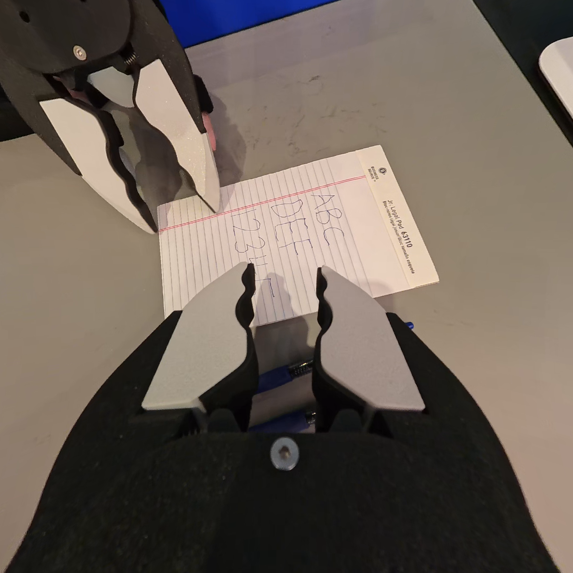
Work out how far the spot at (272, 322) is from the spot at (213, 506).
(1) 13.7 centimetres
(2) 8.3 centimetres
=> 1
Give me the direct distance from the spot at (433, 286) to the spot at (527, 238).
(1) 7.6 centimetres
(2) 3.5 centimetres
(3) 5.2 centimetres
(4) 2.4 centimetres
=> 1
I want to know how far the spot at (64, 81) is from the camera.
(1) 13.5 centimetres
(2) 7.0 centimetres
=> 1
